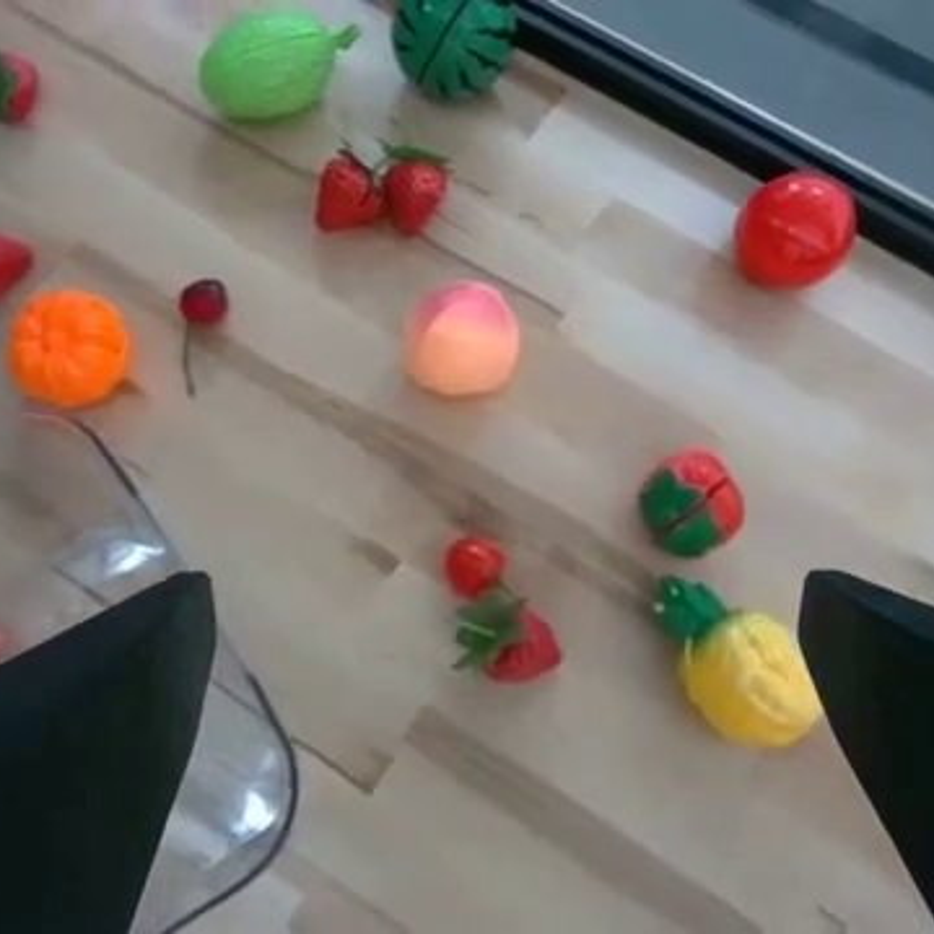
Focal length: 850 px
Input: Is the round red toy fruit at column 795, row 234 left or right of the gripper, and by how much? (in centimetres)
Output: Estimate: 14.9cm to the right.
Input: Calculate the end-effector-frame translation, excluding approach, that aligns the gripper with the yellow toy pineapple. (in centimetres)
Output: Adjust 10.2cm to the right and 13.6cm down.
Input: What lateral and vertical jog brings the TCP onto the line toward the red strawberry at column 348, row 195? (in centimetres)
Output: The offset is 6.1cm to the left and 3.4cm up.
